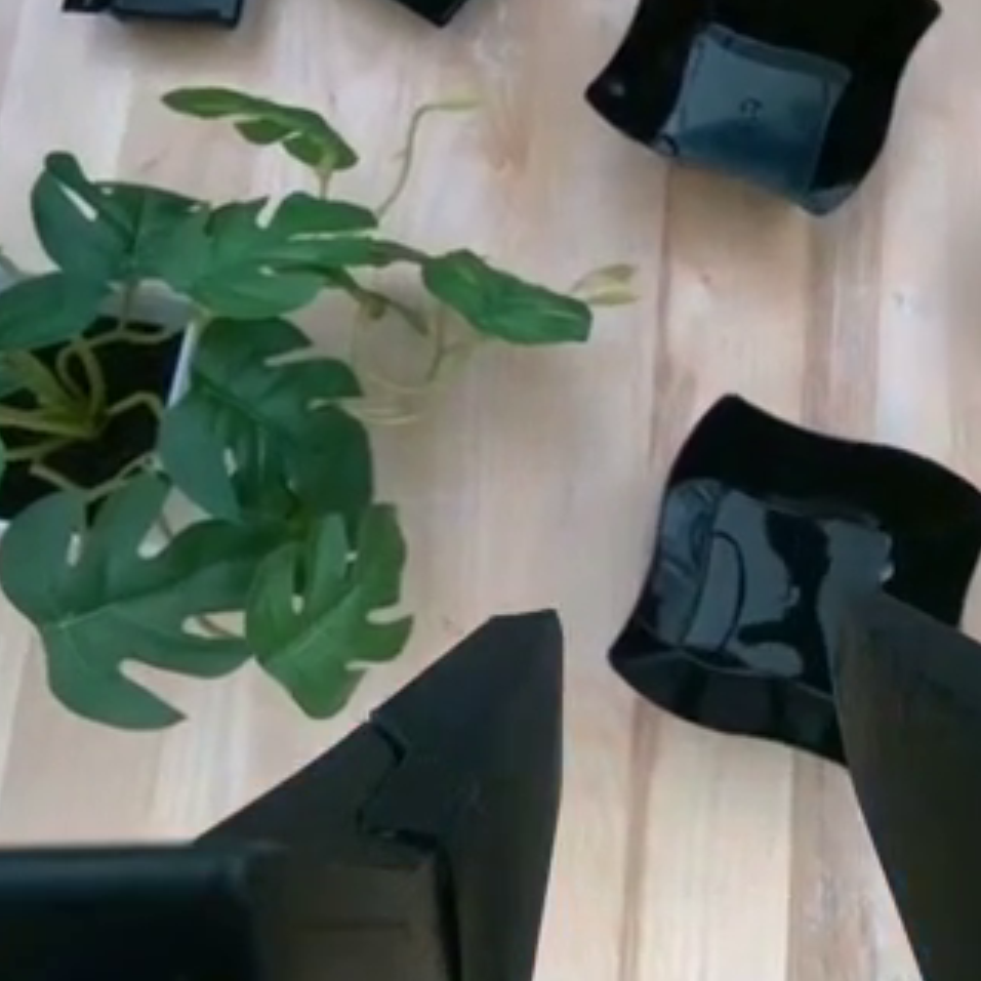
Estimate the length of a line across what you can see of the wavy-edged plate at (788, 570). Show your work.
True size ~ 8.4 cm
Edges: (753, 736), (852, 442)
Size in pixels = sqrt((852 - 753)**2 + (736 - 442)**2) = 310 px
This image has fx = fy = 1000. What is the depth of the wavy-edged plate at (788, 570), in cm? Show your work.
Distance = focal length * true size / size in pixels = 1000 * 8.4 / 310 = 27.1 cm
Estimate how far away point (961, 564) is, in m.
0.271
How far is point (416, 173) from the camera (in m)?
0.335
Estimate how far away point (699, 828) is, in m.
0.284
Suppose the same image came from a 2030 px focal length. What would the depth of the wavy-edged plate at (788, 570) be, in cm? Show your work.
Distance = focal length * true size / size in pixels = 2030 * 8.4 / 310 = 55.0 cm
